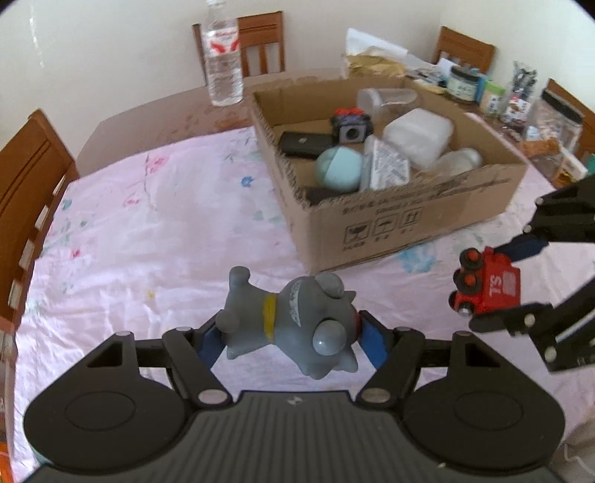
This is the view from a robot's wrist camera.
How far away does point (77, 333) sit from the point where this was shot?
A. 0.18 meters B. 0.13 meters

A

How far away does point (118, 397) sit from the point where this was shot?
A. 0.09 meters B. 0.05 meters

B

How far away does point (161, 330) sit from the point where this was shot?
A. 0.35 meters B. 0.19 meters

B

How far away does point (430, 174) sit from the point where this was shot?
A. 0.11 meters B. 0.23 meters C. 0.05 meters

B

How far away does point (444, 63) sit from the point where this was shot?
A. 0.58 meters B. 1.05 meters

B

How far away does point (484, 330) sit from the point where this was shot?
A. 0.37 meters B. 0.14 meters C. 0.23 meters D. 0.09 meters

B

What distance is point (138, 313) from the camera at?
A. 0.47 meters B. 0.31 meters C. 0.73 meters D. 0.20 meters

D

